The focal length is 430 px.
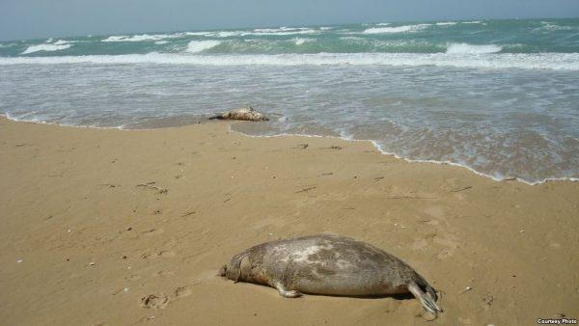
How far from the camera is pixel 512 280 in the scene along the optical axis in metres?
3.59

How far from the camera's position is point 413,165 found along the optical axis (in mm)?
6121

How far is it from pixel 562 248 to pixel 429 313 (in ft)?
5.59

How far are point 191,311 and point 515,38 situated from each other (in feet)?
87.4

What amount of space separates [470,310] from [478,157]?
11.6ft

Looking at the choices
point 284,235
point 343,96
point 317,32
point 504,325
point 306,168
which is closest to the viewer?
point 504,325

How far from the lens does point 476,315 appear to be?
318 cm

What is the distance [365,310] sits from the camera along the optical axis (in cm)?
333

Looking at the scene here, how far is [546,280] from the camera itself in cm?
357

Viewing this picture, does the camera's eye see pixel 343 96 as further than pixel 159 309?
Yes

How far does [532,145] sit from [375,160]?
241 cm

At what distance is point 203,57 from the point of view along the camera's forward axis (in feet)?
86.8

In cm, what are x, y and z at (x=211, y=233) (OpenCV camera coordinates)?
(-84, 77, 470)

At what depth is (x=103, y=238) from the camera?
185 inches

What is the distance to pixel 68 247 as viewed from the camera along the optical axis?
14.9ft

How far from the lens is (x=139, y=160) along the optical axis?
23.2ft

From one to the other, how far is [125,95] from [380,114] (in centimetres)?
799

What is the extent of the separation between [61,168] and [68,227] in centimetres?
236

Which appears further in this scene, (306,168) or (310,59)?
(310,59)

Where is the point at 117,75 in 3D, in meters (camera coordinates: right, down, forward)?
(-7.39, -3.75, 18.62)

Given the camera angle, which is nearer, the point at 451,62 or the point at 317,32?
the point at 451,62

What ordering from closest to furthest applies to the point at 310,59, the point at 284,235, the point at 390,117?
the point at 284,235 < the point at 390,117 < the point at 310,59

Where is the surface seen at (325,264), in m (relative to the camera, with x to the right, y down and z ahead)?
(0.31, 0.86, 3.67)
